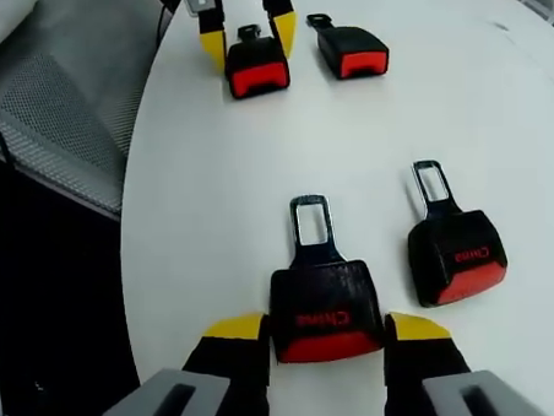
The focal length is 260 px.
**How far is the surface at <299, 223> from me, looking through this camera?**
156 mm

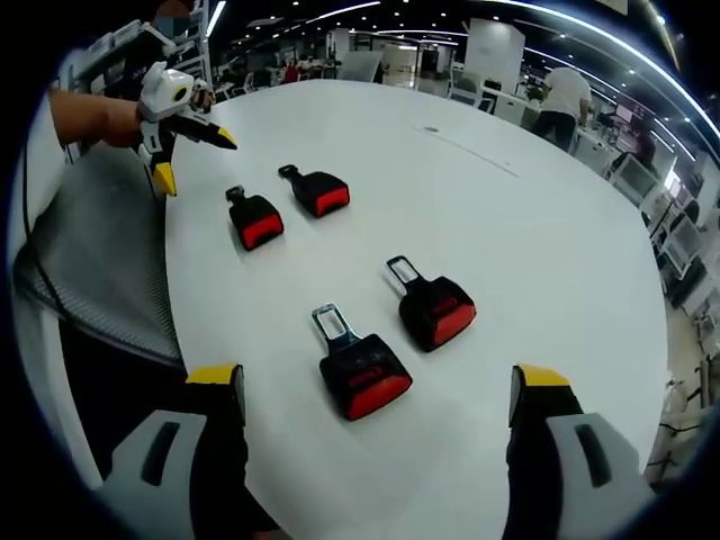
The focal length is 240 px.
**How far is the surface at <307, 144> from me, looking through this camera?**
450 mm

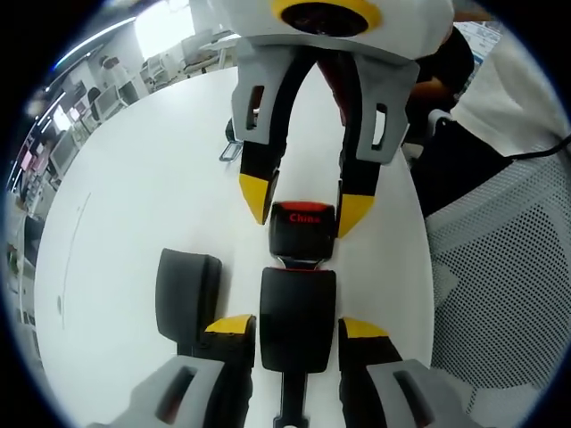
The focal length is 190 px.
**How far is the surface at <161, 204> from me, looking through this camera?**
182 mm

